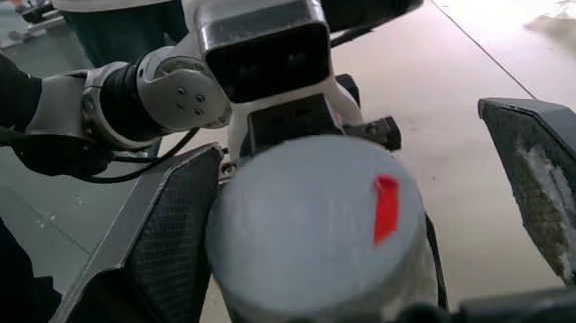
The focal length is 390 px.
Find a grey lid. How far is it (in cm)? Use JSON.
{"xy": [293, 249], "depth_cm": 7.8}
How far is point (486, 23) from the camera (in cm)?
51.9
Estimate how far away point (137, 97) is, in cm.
25.0
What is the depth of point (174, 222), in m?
0.07
